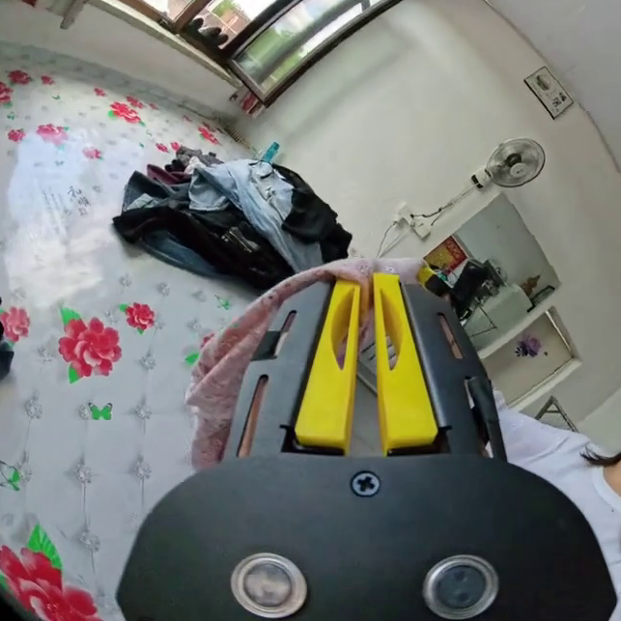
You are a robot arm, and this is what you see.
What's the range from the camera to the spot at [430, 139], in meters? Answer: 1.73 metres.
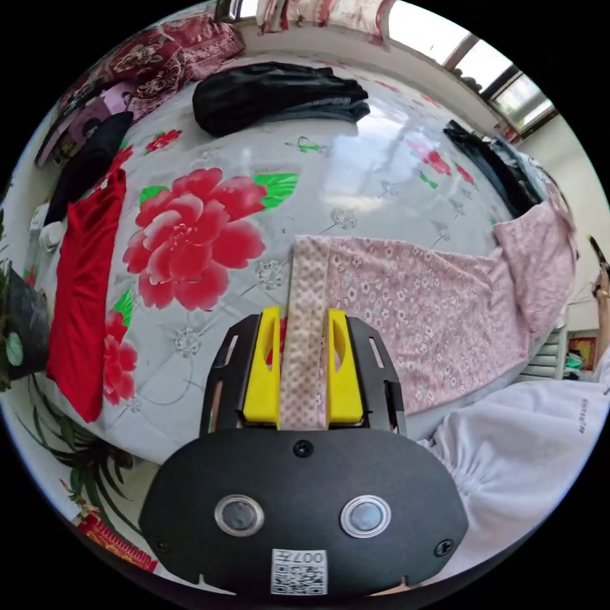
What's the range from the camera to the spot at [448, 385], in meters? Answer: 0.20 metres.
